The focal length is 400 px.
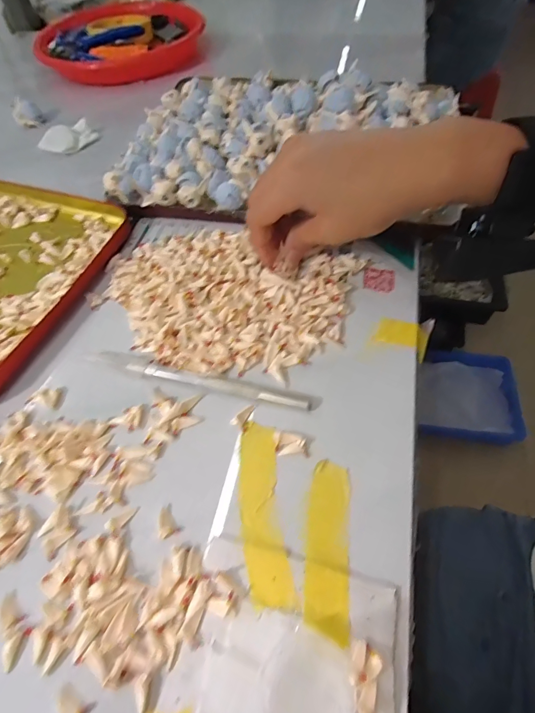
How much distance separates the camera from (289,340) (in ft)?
0.851

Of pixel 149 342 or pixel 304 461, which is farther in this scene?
pixel 149 342

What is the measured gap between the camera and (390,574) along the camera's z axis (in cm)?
18.5

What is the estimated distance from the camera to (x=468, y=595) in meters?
0.322

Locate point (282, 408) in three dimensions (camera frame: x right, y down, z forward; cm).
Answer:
(0.9, 3.1, 23.4)

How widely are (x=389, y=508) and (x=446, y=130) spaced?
198mm

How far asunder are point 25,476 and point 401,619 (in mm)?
203

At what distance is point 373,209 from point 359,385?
10.4 cm

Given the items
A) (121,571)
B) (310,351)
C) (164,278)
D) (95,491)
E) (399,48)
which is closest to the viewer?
(121,571)

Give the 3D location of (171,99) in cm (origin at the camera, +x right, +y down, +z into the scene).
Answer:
(-9.9, -26.5, 40.9)

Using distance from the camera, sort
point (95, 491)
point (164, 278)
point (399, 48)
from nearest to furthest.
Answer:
point (95, 491), point (164, 278), point (399, 48)

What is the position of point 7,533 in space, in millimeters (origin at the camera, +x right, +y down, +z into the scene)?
(-132, 90, 198)

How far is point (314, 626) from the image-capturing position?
168 mm

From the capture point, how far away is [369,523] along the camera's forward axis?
0.652 ft

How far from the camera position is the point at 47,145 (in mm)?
405

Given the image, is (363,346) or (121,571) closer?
(121,571)

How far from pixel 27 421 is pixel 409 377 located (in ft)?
0.775

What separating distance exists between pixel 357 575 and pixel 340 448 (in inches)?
2.49

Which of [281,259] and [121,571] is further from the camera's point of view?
[281,259]

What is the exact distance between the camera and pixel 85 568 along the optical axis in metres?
0.188

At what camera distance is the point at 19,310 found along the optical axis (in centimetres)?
28.6

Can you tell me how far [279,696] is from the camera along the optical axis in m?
0.157

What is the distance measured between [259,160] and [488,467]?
0.941m
